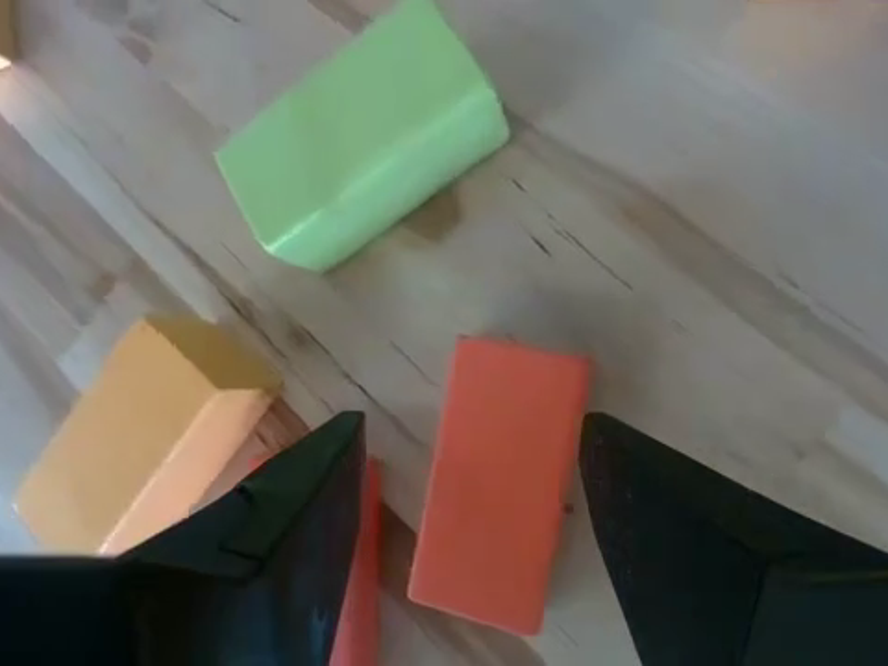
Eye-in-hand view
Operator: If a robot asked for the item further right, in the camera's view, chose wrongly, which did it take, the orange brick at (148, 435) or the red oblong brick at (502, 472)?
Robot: the orange brick
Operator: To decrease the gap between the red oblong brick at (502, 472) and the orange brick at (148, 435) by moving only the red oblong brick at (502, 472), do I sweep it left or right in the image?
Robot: left
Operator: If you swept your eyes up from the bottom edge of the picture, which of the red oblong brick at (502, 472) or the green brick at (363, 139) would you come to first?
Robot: the red oblong brick
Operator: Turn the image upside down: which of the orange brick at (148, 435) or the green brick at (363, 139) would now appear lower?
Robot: the green brick
